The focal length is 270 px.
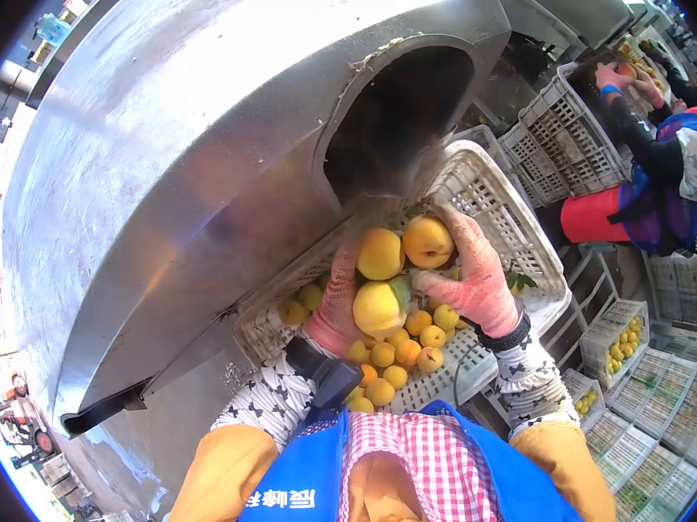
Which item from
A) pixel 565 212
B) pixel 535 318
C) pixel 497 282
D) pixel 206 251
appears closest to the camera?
pixel 206 251

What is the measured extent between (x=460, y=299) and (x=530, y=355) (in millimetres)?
128

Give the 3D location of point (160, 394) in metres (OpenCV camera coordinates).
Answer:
(-1.375, 0.951, 1.394)

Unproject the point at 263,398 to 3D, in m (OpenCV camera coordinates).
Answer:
(-0.106, 0.169, 0.286)

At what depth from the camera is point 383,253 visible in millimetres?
274

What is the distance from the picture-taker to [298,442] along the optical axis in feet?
0.758

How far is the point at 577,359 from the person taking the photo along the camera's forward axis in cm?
117.6

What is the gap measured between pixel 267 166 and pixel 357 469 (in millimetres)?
233

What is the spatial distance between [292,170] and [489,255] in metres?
0.211

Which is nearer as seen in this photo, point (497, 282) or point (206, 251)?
point (206, 251)

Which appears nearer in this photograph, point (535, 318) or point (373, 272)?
point (373, 272)

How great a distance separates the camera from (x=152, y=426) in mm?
1518

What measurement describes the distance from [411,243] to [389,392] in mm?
394

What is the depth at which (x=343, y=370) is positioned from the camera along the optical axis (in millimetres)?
285

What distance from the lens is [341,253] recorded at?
28.1 centimetres

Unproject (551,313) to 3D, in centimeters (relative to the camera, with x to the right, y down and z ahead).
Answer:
(36.6, 9.4, 37.6)

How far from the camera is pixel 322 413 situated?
298mm

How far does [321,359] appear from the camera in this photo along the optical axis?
0.302 meters

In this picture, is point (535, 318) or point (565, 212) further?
point (565, 212)

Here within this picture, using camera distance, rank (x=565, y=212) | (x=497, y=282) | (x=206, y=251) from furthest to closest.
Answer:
(x=565, y=212), (x=497, y=282), (x=206, y=251)

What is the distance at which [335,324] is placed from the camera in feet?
0.988

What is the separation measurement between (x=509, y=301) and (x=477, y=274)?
6.4 centimetres

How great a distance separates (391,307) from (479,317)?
0.102 metres
